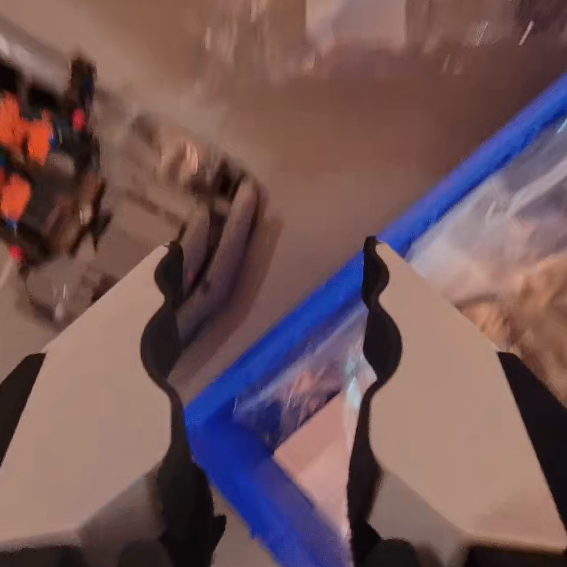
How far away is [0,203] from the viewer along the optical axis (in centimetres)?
27.1

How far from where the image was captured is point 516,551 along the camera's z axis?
2.39 inches

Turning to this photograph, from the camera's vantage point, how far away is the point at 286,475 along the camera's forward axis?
263 millimetres

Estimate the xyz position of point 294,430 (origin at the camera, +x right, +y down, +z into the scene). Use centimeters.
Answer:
(0.5, 8.3, 26.8)

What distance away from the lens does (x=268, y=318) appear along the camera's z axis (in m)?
0.275

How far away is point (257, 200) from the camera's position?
0.874 ft

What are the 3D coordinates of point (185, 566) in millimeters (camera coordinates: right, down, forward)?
(-58, 165, 276)

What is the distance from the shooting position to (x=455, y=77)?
25.7 cm

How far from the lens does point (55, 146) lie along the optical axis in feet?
0.801

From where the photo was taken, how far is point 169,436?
0.074m

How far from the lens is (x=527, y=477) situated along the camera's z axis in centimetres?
6.9
